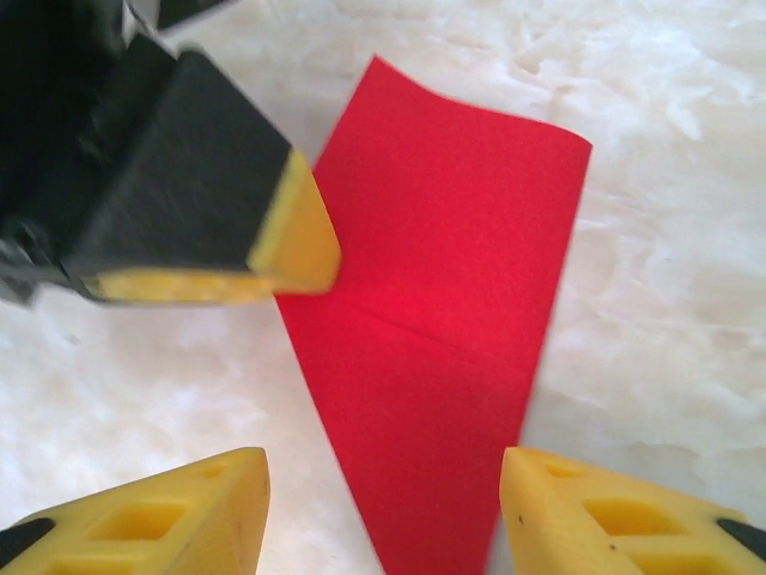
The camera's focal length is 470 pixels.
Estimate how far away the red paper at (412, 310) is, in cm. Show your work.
Actual size ~ 16.7 cm
Edge pixels: (360, 512), (466, 106)
Apparent size = sqrt((466 - 360)**2 + (512 - 106)**2) = 420 px
Depth = focal length * actual size / apparent size = 470 * 16.7 / 420 = 18.7 cm
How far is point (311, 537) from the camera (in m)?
0.151
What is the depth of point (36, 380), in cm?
20.2
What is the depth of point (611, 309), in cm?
15.7
